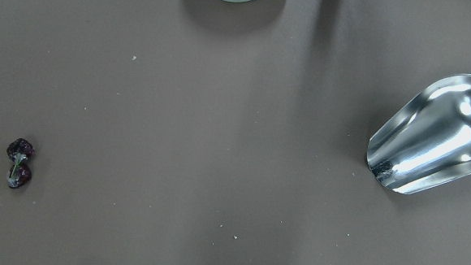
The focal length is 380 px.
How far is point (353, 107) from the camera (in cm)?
42.9
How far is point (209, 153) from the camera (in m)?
0.427
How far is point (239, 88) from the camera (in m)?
0.446
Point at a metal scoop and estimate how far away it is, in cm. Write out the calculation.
Pixel: (442, 134)
Opposite edges: (430, 85), (463, 177)
Size in the image = √((463 − 430)² + (177 − 85)²) = 98 px
Real size ≈ 9.8 cm
Depth = focal length × real size / size in the image = 380 × 9.8 / 98 = 38.0 cm
